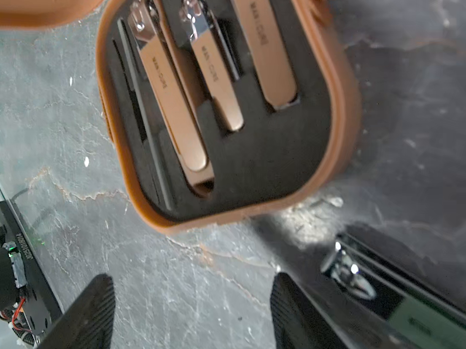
Operator: How far is the loose green clipper at (431, 328) from the end effector fingertips in millimetres?
Robot: 65 millimetres
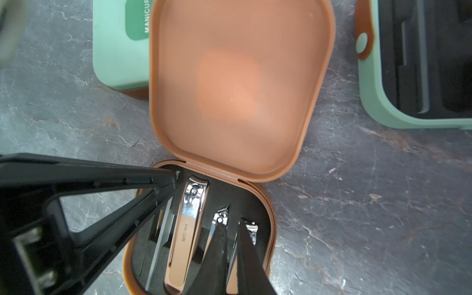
Operator: How far is the closed mint case at (117, 51) from the end effector fingertips in millimetres?
Robot: 159 millimetres
